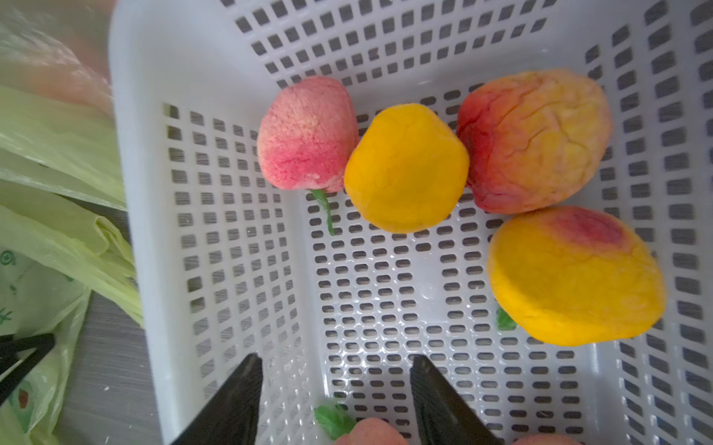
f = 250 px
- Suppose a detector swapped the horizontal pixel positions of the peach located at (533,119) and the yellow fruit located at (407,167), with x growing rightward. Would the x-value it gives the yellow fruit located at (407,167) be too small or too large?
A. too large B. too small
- A. too large
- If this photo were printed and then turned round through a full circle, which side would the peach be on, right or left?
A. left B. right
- B. right
